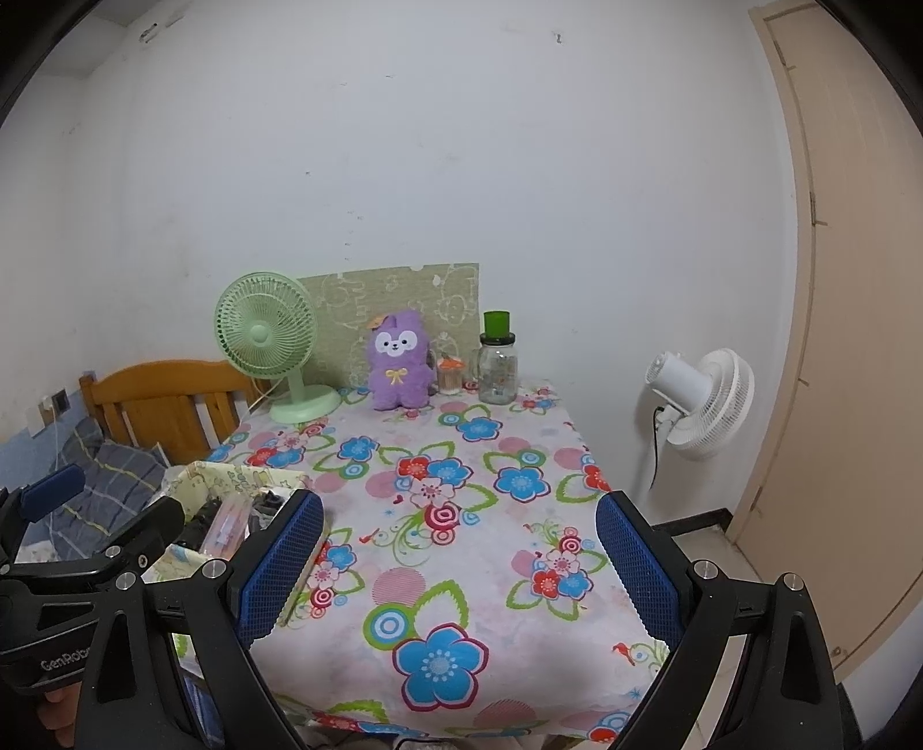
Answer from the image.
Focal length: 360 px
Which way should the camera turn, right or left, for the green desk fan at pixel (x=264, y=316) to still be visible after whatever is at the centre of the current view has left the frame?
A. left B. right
A
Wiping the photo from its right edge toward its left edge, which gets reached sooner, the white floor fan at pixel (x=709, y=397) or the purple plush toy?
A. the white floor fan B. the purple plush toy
A
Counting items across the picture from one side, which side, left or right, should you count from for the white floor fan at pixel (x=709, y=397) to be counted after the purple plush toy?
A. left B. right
A
